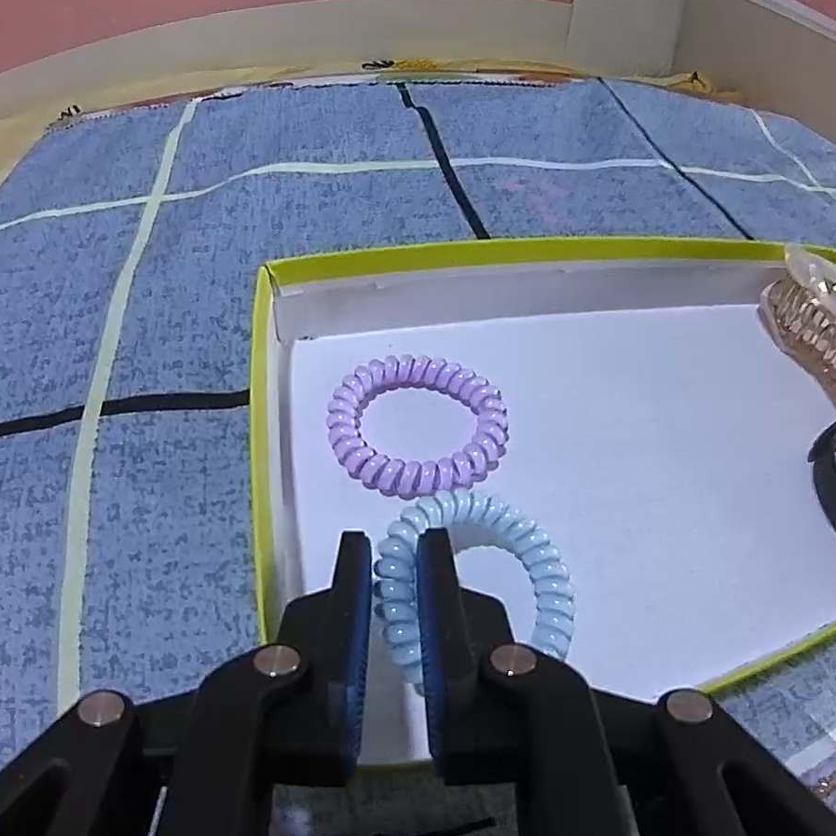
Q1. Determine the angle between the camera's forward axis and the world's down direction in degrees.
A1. 39 degrees.

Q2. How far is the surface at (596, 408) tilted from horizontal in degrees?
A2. 1 degree.

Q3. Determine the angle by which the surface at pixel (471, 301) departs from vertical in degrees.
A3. 13 degrees.

